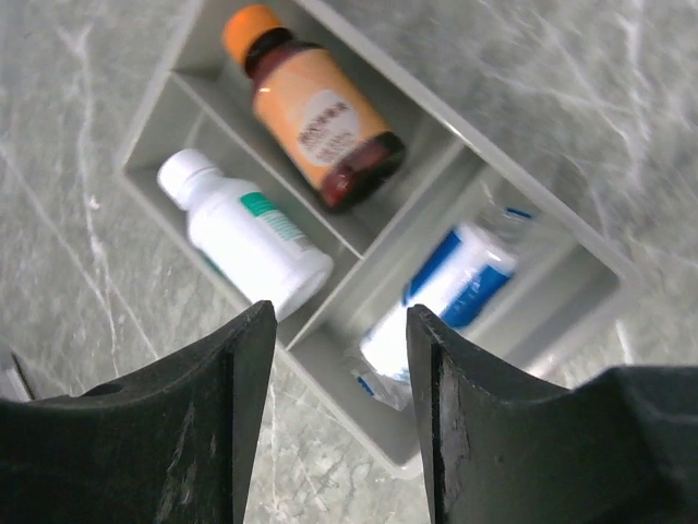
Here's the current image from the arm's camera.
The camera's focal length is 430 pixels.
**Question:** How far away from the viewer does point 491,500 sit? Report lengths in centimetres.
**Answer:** 6.7 centimetres.

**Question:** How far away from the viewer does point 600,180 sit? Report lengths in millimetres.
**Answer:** 182 millimetres.

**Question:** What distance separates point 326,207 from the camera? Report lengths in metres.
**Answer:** 0.197 metres.

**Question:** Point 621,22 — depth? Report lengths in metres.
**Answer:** 0.170 metres.

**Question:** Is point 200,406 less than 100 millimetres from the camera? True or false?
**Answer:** True.

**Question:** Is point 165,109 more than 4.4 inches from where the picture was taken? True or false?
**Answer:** True.

